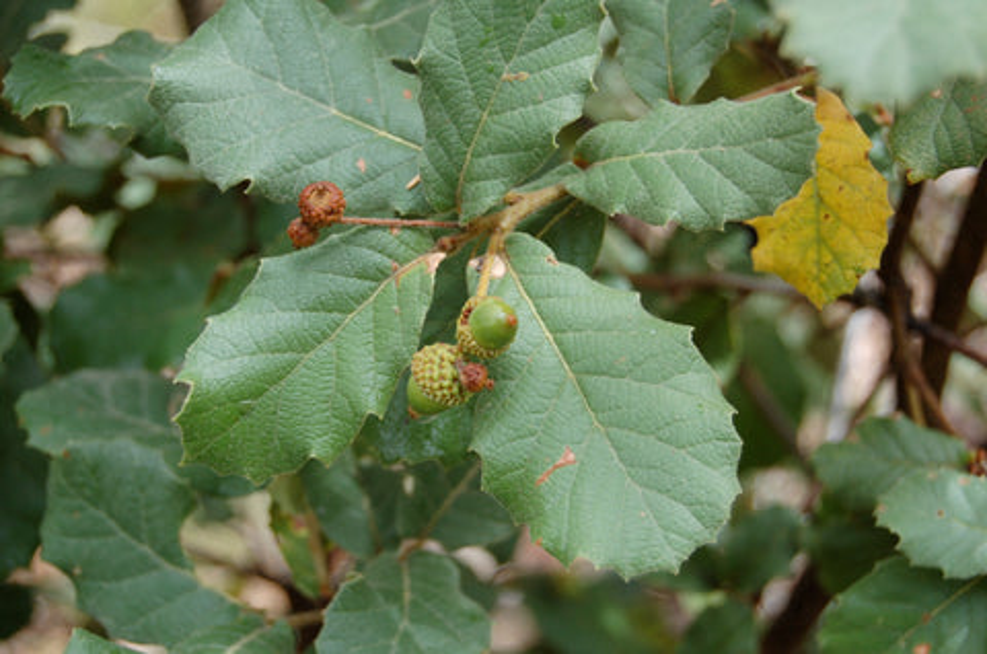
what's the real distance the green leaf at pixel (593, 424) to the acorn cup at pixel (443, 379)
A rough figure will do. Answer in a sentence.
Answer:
The distance from the green leaf at pixel (593, 424) to the acorn cup at pixel (443, 379) is 3 centimeters.
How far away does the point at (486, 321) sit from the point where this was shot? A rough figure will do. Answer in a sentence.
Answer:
From the lens, the point at (486, 321) is about 24 centimeters away.
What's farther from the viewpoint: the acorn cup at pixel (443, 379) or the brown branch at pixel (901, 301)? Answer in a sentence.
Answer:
Out of the acorn cup at pixel (443, 379) and the brown branch at pixel (901, 301), the one further from the camera is the brown branch.
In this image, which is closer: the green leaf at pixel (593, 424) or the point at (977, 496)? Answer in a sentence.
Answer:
Looking at the green leaf at pixel (593, 424) and the point at (977, 496), the camera sits closer to the green leaf at pixel (593, 424).
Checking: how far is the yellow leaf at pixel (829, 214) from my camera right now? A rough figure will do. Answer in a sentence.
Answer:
The camera sees the yellow leaf at pixel (829, 214) at a depth of 28 centimeters.
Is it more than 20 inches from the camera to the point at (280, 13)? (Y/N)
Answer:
N
